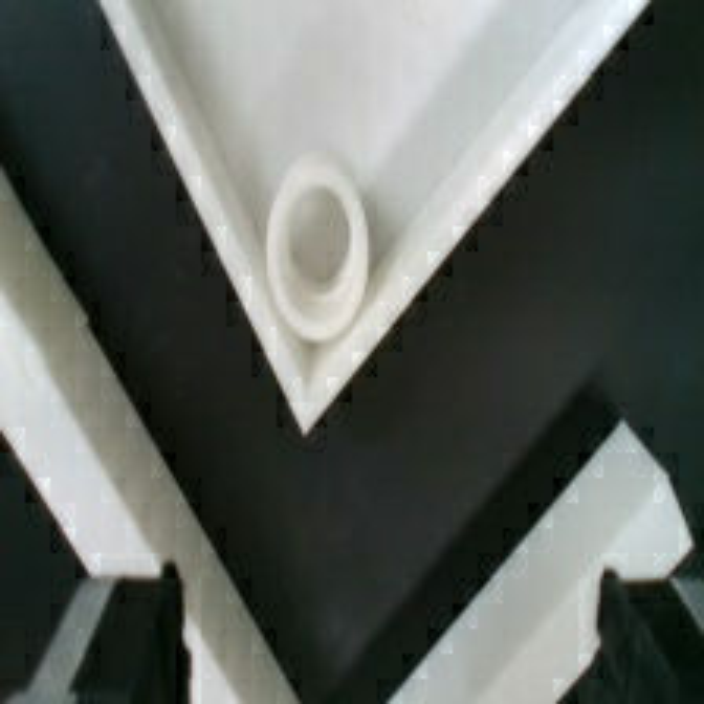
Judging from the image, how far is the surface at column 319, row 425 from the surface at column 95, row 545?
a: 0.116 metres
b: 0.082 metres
b
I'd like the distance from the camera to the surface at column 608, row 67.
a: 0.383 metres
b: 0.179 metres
b
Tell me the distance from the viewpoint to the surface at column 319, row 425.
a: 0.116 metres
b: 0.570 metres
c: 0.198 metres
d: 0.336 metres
c
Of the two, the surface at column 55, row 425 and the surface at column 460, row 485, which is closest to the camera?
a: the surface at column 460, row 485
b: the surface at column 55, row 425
b
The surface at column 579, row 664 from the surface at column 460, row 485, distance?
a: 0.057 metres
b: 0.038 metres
a
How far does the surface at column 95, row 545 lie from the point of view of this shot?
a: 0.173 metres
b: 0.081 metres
a
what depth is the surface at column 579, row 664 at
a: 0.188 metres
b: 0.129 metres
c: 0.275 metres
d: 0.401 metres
a
